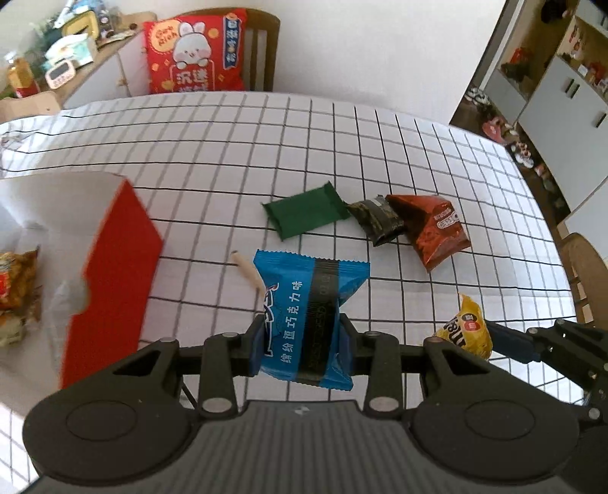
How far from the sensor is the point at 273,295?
0.129 metres

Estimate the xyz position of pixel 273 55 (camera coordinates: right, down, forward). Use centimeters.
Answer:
(-9.6, -67.5, 80.0)

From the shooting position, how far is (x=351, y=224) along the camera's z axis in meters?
0.323

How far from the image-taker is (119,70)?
58.3cm

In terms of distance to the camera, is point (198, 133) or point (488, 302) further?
point (198, 133)

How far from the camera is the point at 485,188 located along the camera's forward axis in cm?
38.7

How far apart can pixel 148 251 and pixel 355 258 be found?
0.709 feet

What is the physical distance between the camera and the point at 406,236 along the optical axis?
0.322m

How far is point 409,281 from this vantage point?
297mm

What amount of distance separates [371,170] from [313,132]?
0.347 feet

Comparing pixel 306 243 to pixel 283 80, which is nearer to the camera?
pixel 306 243

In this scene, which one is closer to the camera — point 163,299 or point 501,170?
point 163,299

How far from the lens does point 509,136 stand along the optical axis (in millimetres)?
1727

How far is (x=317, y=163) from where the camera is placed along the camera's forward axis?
36.5cm

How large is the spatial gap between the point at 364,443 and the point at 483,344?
13.6 centimetres

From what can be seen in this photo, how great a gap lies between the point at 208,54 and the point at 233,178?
27.59 inches

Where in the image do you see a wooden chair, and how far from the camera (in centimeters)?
[266,45], 77.0 centimeters

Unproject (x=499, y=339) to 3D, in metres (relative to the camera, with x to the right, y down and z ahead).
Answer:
(0.131, 0.057, 0.147)
